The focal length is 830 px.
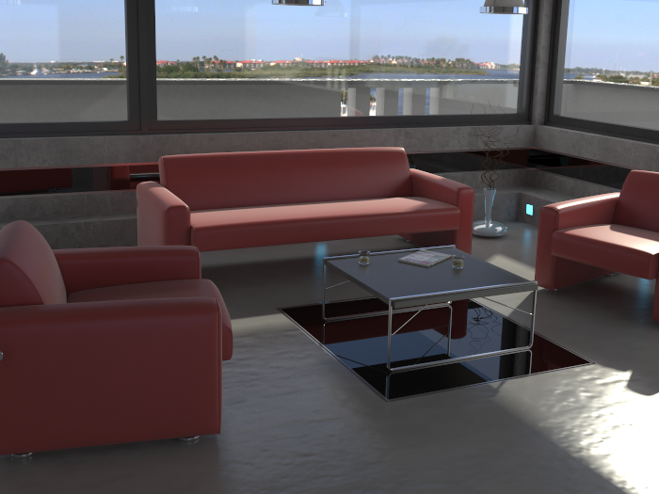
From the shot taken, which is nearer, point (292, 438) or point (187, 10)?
point (292, 438)

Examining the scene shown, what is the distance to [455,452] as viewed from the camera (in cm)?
390

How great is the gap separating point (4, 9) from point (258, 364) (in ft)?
12.8

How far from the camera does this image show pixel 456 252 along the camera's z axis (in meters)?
5.76

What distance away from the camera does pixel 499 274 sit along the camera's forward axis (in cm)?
526

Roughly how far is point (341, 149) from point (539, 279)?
2.12 m

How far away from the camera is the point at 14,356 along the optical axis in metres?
3.60

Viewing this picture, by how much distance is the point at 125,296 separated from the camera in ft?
14.4

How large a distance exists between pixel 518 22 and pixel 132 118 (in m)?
4.21

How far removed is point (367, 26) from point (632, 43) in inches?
100

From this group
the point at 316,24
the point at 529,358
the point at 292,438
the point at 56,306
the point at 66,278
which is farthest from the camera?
the point at 316,24

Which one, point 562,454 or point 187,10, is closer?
point 562,454

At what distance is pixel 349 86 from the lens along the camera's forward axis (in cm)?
815

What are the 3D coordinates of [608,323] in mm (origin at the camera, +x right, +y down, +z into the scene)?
(1902, 518, 5676)

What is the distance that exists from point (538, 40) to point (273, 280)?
433 cm

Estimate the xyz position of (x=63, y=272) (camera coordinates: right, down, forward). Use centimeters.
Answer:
(-144, 14, 455)

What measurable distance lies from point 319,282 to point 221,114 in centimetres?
215

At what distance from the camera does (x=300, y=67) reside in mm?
7897

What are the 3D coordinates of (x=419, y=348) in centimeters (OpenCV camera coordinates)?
(55, 62, 516)

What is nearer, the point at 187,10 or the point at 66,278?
the point at 66,278

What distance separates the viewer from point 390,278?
201 inches

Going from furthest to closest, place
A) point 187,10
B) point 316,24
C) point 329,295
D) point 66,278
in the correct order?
point 316,24, point 187,10, point 329,295, point 66,278

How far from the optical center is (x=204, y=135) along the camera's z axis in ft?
24.7
